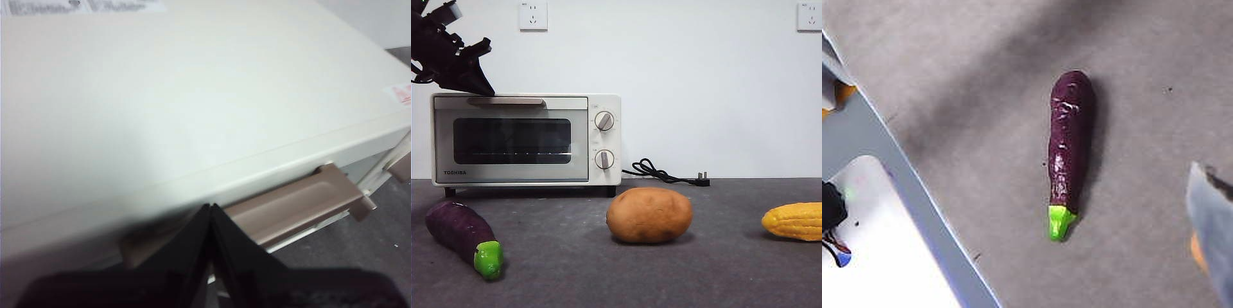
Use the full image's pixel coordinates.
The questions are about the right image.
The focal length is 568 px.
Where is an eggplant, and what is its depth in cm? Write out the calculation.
Location: (1069, 144)
Opposite edges: (1048, 154), (1089, 156)
Size in the image = sqrt((1089 - 1048)^2 + (156 - 154)^2) = 41 px
Physical size ≈ 3.9 cm
Distance = focal length * physical size / size in the image = 568 * 3.9 / 41 = 54.0 cm
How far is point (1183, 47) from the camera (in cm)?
57.2
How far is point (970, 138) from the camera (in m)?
0.62
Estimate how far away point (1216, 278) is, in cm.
10.6
